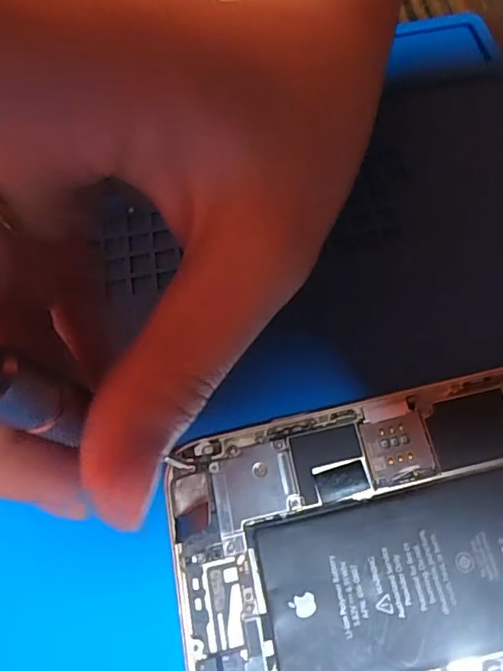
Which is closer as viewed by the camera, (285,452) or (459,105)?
(285,452)

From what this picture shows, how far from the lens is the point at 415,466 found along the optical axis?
127 millimetres

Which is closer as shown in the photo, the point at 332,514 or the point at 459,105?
the point at 332,514

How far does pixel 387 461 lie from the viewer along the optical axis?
129mm

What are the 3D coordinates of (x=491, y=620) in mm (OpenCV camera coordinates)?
(54, 63, 111)

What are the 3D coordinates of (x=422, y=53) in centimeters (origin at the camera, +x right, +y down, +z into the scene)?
(6.8, -10.7, 19.4)

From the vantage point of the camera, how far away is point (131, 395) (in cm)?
8.7

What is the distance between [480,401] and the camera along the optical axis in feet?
0.431

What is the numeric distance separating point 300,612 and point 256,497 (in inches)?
1.07

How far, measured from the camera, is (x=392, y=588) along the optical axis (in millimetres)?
116

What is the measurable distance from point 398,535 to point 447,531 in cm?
1.2

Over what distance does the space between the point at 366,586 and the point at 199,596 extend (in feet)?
0.128

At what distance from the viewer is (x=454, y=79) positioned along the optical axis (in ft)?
0.610

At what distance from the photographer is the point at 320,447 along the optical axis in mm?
133

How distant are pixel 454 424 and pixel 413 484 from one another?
0.019 m

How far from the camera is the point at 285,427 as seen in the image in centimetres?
13.5

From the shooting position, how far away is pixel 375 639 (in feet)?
0.369

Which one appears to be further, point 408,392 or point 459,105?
point 459,105

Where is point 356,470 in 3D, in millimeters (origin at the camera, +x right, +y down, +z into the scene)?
(28, 34, 129)

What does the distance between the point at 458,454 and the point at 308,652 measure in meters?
0.057
